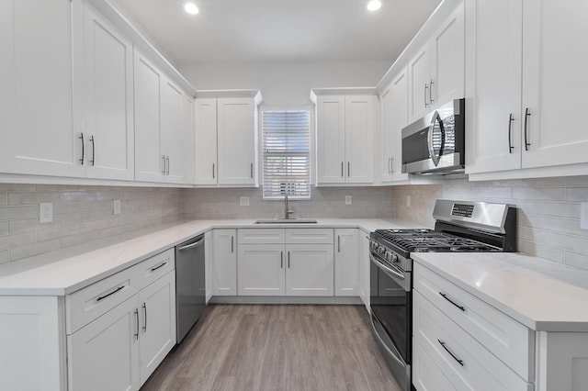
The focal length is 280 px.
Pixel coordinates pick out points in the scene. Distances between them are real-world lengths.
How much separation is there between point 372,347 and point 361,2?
2925 mm

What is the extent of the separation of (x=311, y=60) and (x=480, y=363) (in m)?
3.41

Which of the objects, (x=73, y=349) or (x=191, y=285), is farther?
(x=191, y=285)

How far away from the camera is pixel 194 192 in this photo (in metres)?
3.61

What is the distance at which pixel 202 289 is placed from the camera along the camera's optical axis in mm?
2680

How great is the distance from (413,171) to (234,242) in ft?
6.36

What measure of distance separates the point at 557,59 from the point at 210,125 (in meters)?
3.02

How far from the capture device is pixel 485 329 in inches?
40.2

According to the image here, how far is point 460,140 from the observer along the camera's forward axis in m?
1.64

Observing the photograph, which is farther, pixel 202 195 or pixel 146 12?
pixel 202 195

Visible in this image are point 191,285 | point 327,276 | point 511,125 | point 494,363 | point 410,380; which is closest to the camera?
point 494,363

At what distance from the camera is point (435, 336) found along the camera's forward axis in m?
1.39

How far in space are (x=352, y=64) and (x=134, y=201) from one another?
9.80ft

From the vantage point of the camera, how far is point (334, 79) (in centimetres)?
353

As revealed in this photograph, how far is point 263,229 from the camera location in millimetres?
3023

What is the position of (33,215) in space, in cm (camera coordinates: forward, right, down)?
(157, -148, 11)

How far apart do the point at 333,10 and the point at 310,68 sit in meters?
1.07

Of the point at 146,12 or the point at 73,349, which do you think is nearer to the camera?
the point at 73,349

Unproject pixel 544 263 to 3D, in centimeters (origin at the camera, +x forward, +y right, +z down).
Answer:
(138, 125, 34)

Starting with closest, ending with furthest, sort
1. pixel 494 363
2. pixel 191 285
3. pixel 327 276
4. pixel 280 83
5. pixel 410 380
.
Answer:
1. pixel 494 363
2. pixel 410 380
3. pixel 191 285
4. pixel 327 276
5. pixel 280 83

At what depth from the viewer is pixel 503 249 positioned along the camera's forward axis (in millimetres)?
1627

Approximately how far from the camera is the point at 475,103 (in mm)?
1517

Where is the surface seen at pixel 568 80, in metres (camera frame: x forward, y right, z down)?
(0.99, 0.99, -0.42)
